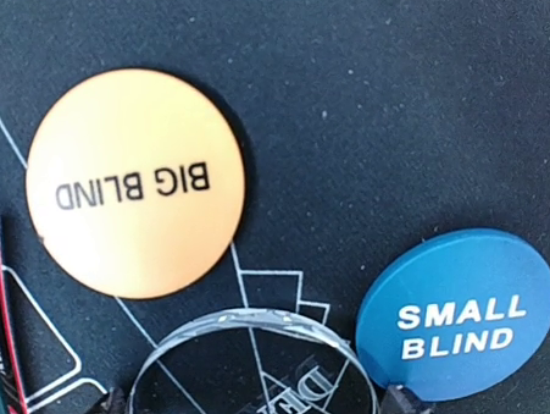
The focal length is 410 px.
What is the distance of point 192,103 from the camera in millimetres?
81

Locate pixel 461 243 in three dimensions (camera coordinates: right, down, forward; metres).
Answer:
(0.041, 0.008, 0.085)

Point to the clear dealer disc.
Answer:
(256, 393)

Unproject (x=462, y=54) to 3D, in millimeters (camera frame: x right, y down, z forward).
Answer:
(44, -35, 86)

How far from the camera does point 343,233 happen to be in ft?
0.294

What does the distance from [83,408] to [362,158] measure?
3.71 inches

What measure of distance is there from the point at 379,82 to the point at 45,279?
0.089 m

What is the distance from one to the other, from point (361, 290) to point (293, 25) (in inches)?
2.37

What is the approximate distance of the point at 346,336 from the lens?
0.306 ft

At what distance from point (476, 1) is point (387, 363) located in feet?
0.291

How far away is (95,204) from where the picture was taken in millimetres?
82

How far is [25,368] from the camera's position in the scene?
9.0 cm

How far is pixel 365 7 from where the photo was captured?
83 mm

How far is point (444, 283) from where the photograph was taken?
8.7 cm

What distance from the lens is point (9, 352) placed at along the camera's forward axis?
0.286 ft
